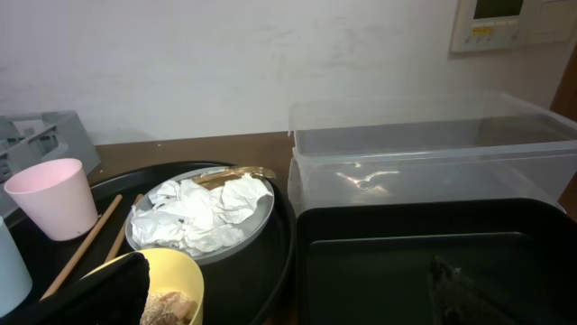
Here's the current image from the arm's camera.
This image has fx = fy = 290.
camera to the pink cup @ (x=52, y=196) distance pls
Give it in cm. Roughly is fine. 33 cm
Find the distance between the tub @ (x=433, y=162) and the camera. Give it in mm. 296 mm
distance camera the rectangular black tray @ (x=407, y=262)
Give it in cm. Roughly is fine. 30 cm
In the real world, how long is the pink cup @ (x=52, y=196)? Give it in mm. 103 mm
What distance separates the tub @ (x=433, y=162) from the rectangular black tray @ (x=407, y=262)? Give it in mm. 105 mm
